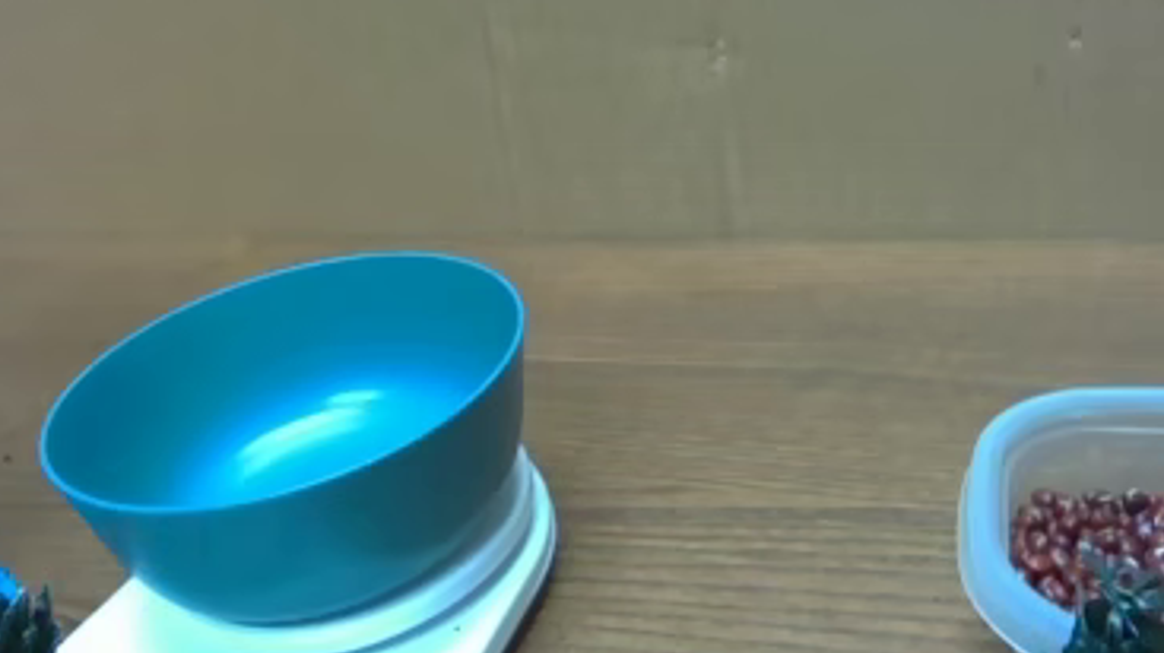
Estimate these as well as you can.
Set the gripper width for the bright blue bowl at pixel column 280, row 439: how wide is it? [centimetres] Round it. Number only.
14
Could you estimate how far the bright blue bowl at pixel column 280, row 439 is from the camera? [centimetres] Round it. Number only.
42
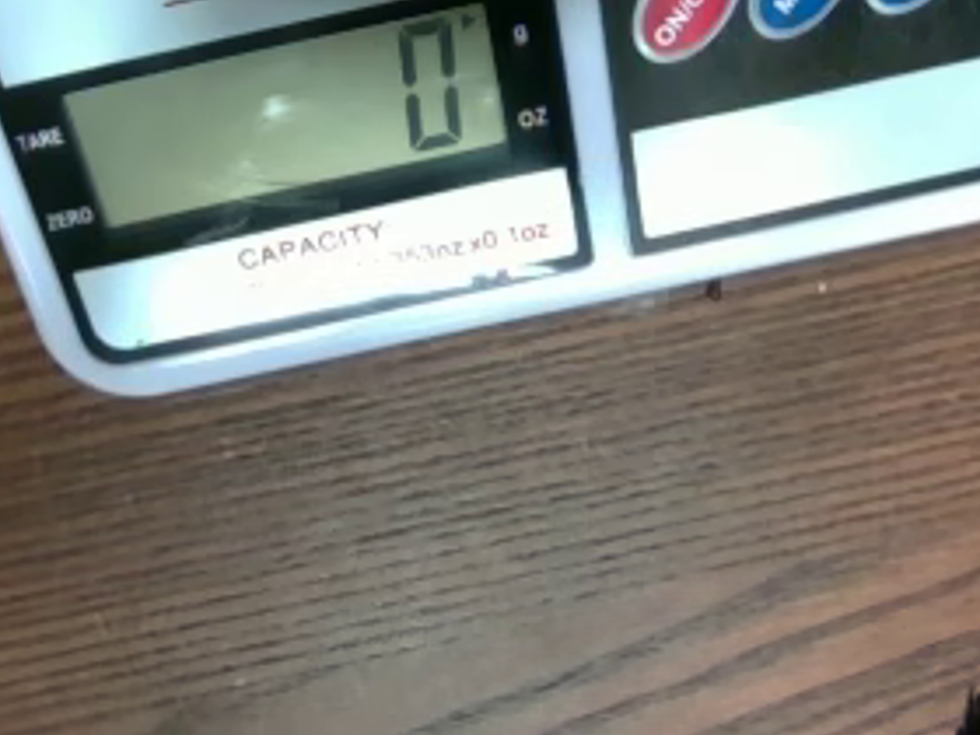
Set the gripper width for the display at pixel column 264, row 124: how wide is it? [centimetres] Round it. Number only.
2
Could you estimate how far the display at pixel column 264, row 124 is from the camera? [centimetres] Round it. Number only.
14
